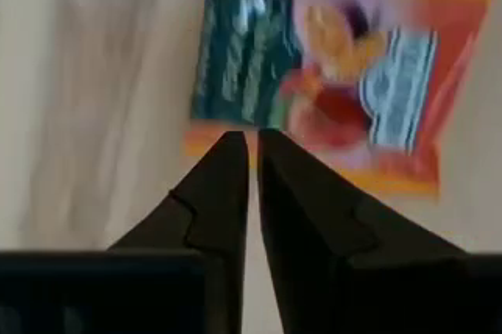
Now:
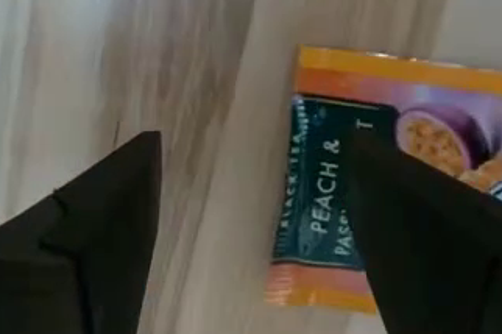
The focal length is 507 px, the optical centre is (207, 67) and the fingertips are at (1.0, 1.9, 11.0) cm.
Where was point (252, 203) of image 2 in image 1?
[176, 76]
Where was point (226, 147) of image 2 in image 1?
[155, 27]
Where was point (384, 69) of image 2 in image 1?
out of view
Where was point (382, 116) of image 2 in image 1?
out of view
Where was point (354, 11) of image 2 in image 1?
out of view
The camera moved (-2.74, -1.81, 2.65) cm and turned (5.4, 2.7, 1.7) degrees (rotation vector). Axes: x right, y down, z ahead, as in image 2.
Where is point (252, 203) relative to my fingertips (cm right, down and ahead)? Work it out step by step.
Same point in image 1: (176, 76)
Lens distortion: small
With the camera's turn undone = (176, 76) rotated by (-5.4, -2.7, -1.7) degrees = (153, 125)
Disparity in x = 153 − 252 = -99 px
Pixels from centre = 153 − 207 = -54 px
Depth = (focal length × move right − pixels from centre × move ahead) / disparity = (507 × (-2.74) − (-54) × 2.65) / (-99) = (-1389.18 − (-143.1)) / (-99) = -1246.08 / (-99) = 12.6 cm
Right of the camera = (x − centre x) × depth / focal length = (252 − 207) × 12.6 / 507 = 1.1 cm
Down from the camera = (y − centre y) × depth / focal length = (203 − 67) × 12.6 / 507 = 3.4 cm
Offset = (right, down, depth) − fingertips = (1.1, 3.4, 12.6) − (1.0, 1.9, 11.0) = (0.1, 1.5, 1.6) cm
Between the fingers? no
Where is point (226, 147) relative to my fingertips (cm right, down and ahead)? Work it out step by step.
Same point in image 1: (155, 27)
Lens distortion: small
With the camera's turn undone = (155, 27) rotated by (-5.4, -2.7, -1.7) degrees = (130, 77)
Disparity in x = 130 − 226 = -96 px
Pixels from centre = 130 − 207 = -77 px
Depth = (focal length × move right − pixels from centre × move ahead) / disparity = (507 × (-2.74) − (-77) × 2.65) / (-96) = (-1389.18 − (-204.05)) / (-96) = -1185.13 / (-96) = 12.3 cm
Right of the camera = (x − centre x) × depth / focal length = (226 − 207) × 12.3 / 507 = 0.5 cm
Down from the camera = (y − centre y) × depth / focal length = (147 − 67) × 12.3 / 507 = 1.9 cm
Offset = (right, down, depth) − fingertips = (0.5, 1.9, 12.3) − (1.0, 1.9, 11.0) = (-0.5, 0.0, 1.3) cm
Between the fingers? maybe
